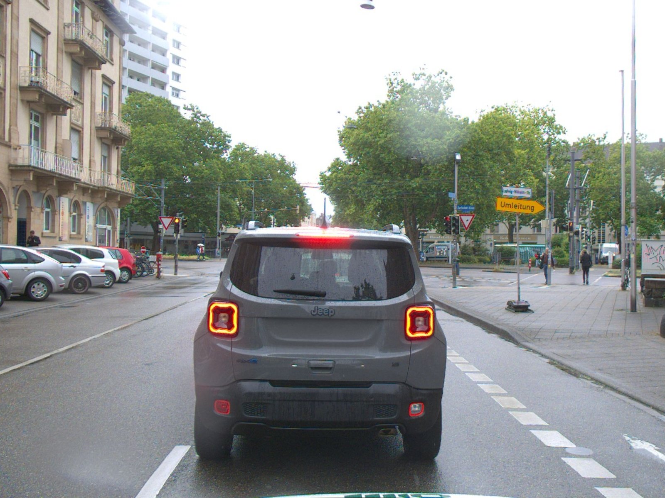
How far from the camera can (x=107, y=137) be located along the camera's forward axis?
1640 inches

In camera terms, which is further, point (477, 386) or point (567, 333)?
point (567, 333)

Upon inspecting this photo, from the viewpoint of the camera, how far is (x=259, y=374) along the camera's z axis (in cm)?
432

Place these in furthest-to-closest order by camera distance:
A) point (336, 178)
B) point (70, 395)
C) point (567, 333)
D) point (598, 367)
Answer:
point (336, 178) > point (567, 333) > point (598, 367) > point (70, 395)

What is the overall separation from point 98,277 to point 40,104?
1321 cm

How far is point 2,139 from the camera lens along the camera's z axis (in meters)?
29.9

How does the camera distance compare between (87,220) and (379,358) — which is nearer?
(379,358)

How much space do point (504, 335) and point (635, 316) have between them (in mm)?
3699

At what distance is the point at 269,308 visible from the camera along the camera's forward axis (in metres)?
4.34

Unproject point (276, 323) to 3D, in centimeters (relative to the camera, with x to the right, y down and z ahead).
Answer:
(-36, 47, 440)

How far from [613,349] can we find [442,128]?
6464cm

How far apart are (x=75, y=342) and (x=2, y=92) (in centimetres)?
2235

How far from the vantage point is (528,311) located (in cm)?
1610

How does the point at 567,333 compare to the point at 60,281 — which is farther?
the point at 60,281

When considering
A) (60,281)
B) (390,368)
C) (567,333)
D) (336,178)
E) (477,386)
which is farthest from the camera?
(336,178)

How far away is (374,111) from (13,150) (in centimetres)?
4696

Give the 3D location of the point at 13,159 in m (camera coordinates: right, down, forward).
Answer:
(-14.18, -3.78, 30.49)

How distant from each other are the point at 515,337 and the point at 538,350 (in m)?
1.27

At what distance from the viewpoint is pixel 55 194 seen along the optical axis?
3532cm

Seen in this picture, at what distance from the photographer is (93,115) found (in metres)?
40.9

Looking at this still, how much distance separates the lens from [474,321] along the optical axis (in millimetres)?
15597

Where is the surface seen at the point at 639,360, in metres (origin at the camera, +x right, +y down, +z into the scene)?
(4.39, 1.51, 9.42)

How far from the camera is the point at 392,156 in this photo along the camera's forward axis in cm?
7034
